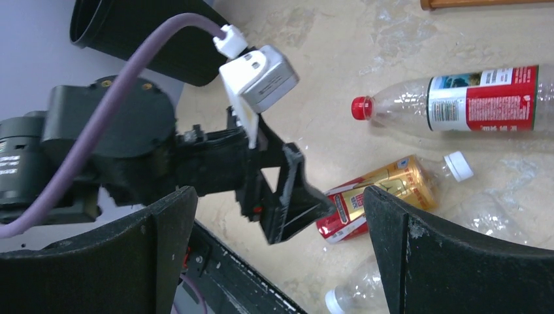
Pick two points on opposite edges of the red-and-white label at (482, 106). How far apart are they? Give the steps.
Actual size ≈ 5.8 cm
Edges: (482, 72), (482, 130)
Size in pixels = 130 − 72 = 58 px
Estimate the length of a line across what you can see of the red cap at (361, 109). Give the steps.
Actual size ≈ 3.1 cm
Edges: (361, 96), (361, 120)
Size in pixels = 120 − 96 = 24 px
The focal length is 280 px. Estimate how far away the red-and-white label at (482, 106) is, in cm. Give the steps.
Distance from the camera = focal length × actual size ÷ size in pixels = 280 × 5.8 ÷ 58 = 28.0 cm
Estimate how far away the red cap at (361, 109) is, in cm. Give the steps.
Distance from the camera = focal length × actual size ÷ size in pixels = 280 × 3.1 ÷ 24 = 36.2 cm
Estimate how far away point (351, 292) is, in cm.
33.5
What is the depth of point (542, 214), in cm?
27.4
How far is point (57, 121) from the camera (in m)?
0.155
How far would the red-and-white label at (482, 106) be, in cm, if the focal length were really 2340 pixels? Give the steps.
Distance from the camera = focal length × actual size ÷ size in pixels = 2340 × 5.8 ÷ 58 = 234.0 cm
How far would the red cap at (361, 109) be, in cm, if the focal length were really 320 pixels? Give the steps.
Distance from the camera = focal length × actual size ÷ size in pixels = 320 × 3.1 ÷ 24 = 41.3 cm
